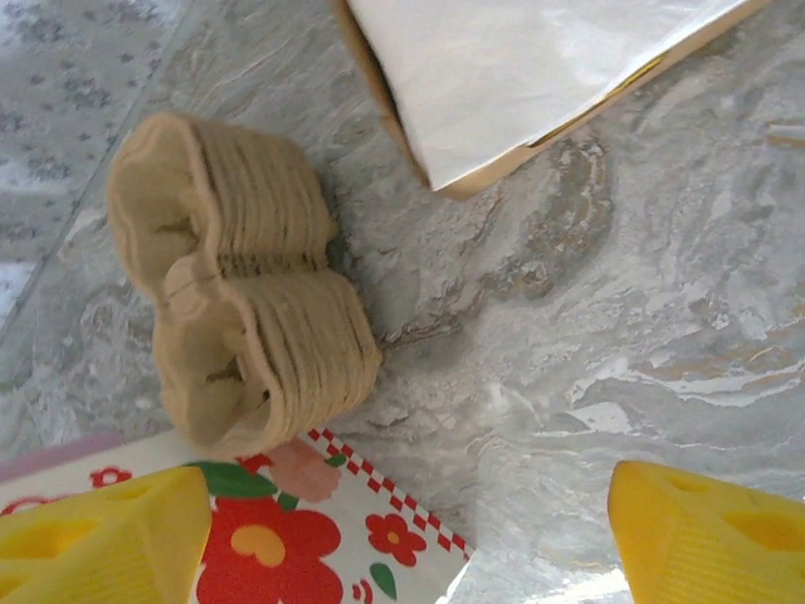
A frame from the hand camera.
tool tip to the white sheet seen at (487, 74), distance please
(Unit: inches) Answer: roughly 10.1 in
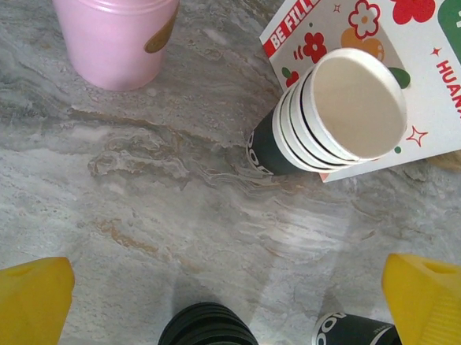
tool tip to the pink cup, distance please
(Unit: inches) Answer: roughly 8.4 in
